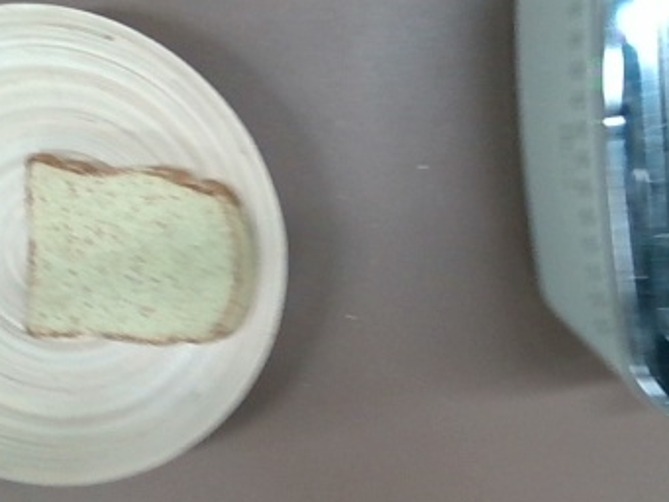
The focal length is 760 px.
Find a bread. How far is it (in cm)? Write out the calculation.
Location: (138, 251)
Opposite edges: (30, 244), (253, 260)
Size in pixels = √((253 - 30)² + (260 - 244)²) = 224 px
True size ≈ 14.6 cm
Distance = focal length · true size / size in pixels = 760 · 14.6 / 224 = 49.5 cm
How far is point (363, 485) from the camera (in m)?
0.531
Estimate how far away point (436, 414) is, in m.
0.520
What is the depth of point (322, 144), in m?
0.491
